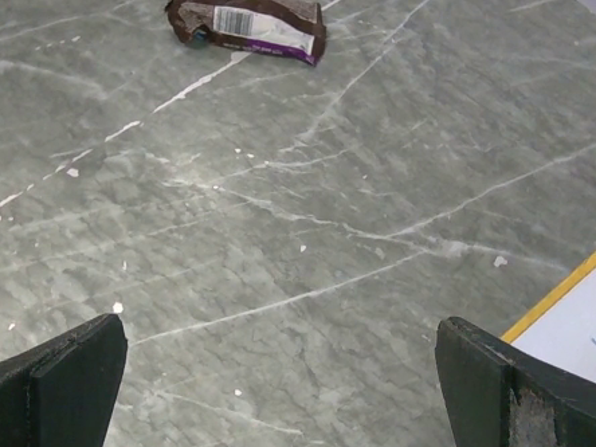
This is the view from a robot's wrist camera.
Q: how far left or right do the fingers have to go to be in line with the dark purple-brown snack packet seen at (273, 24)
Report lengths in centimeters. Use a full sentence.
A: Relative to the jaws, the side-to-side position of the dark purple-brown snack packet seen at (273, 24) is 1.9 cm left.
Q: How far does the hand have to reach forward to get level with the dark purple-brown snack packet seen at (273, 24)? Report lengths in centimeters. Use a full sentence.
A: The approach depth from the fingertips to the dark purple-brown snack packet seen at (273, 24) is about 33.0 cm.
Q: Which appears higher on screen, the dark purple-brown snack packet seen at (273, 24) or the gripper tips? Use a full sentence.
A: The dark purple-brown snack packet seen at (273, 24) is higher in the 2D image.
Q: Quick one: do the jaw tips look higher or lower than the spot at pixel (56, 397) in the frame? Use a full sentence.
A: The jaw tips are higher in the frame.
